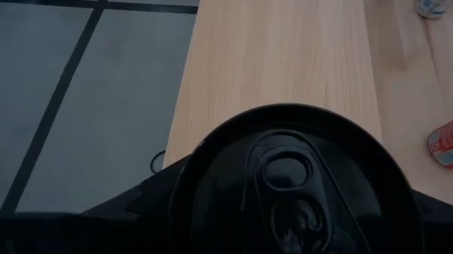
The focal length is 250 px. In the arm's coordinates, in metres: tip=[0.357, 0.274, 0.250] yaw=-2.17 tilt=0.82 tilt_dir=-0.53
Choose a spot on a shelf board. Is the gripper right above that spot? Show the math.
Shelf board: at (279, 55)
Where the gripper would land: (265, 167)
Error right in the picture ~ 0.021 m
Error up in the picture ~ 0.151 m
Picture right, in the arm's axes = (cos(yaw), sin(yaw)) = (cos(-2.17), sin(-2.17)) = (-0.564, -0.826)
Picture up, in the arm's axes = (-sin(yaw), cos(yaw)) = (0.826, -0.564)
Move = error right * picture right + error up * picture up = 0.021 * (-0.564, -0.826) + 0.151 * (0.826, -0.564) = (0.113, -0.103) m
Target = tip + move = (0.357, 0.274) + (0.113, -0.103) = (0.470, 0.171) m
Distance to move = sqrt(0.113**2 + (-0.103)**2) = 0.153 m
Lined up (within 0.02 m)? 0.153 >= 0.02, so no
